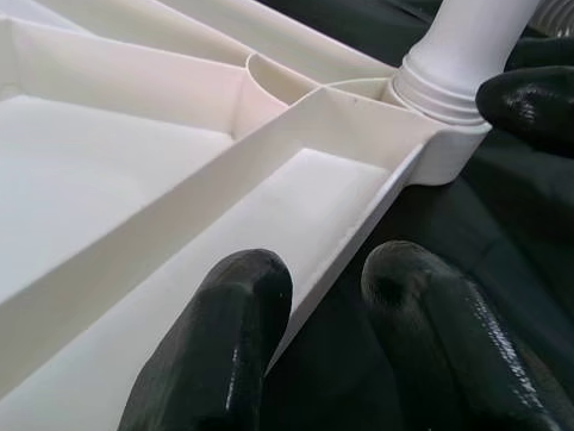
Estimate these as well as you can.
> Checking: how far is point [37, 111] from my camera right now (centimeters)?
That's 19.8 cm.
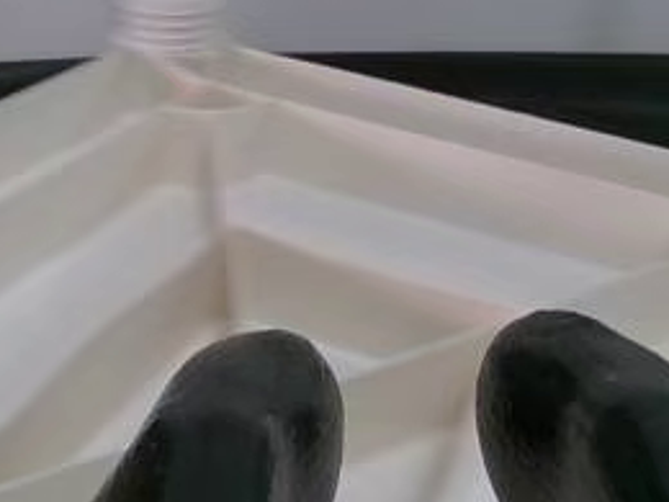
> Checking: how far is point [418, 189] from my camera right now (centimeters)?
That's 40.3 cm.
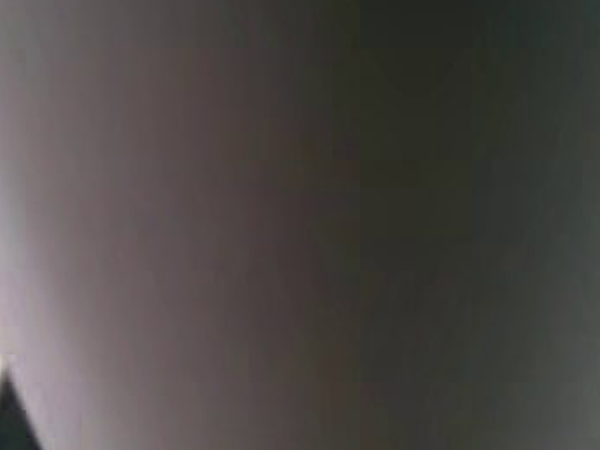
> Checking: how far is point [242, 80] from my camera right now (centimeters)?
That's 4.2 cm.
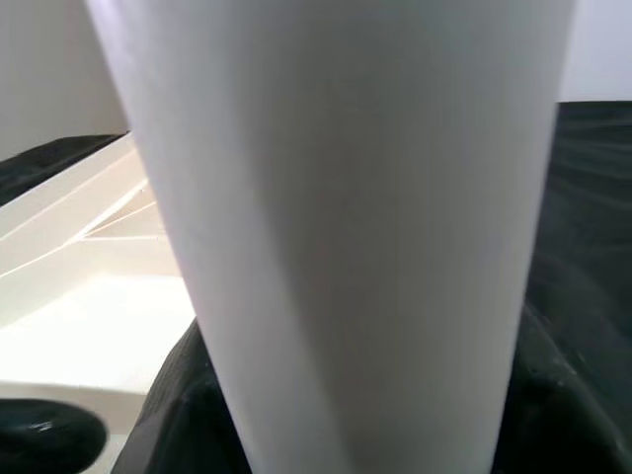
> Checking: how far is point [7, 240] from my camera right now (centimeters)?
That's 28.2 cm.
